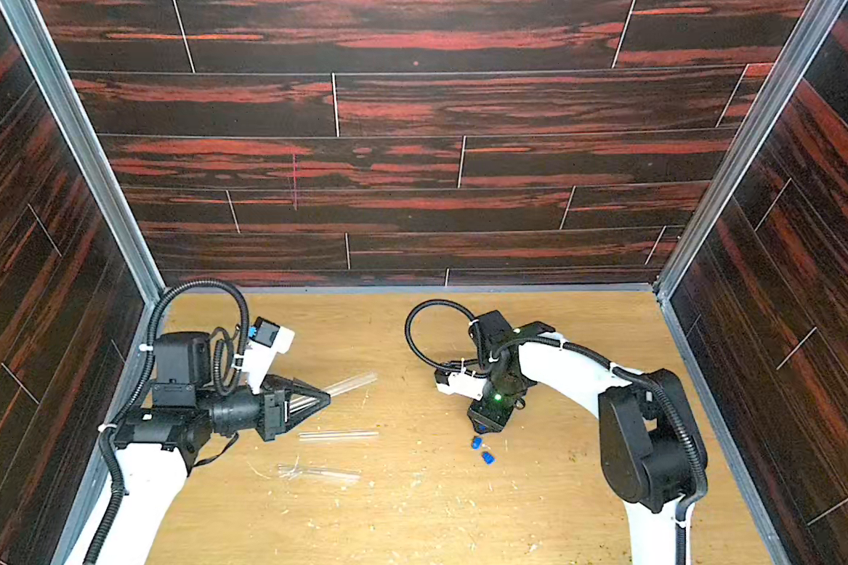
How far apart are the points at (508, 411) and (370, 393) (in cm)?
28.0
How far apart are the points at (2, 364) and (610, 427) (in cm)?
82.5
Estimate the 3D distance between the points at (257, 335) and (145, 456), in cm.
19.7
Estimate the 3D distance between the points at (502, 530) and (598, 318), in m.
0.55
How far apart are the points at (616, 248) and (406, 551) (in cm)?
78.1
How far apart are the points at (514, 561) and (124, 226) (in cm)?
96.7
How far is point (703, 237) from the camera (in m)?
1.11
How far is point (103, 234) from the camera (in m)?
1.09
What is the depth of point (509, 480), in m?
0.93
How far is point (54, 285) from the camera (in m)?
0.89
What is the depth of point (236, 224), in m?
1.10
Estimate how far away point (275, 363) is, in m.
0.67
